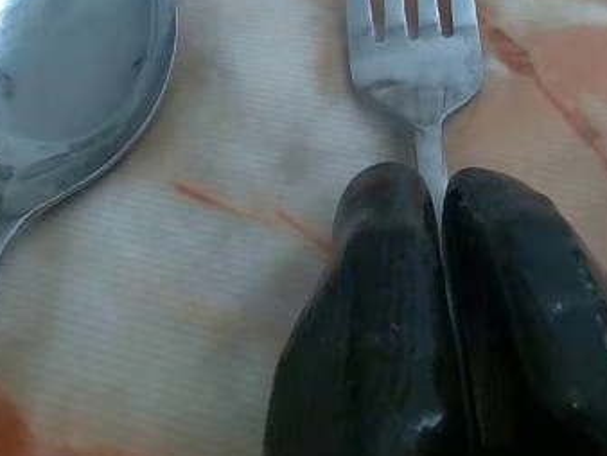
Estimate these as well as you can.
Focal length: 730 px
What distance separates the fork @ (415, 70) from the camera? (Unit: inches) The fork @ (415, 70) sits about 4.8 inches away.
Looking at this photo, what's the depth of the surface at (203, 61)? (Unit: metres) Estimated at 0.133 metres.
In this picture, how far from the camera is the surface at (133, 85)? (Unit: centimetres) 12.7 centimetres, roughly.
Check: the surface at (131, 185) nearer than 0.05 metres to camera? no
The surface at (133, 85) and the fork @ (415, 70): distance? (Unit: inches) 1.9 inches or so.
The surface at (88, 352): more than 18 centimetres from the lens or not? no
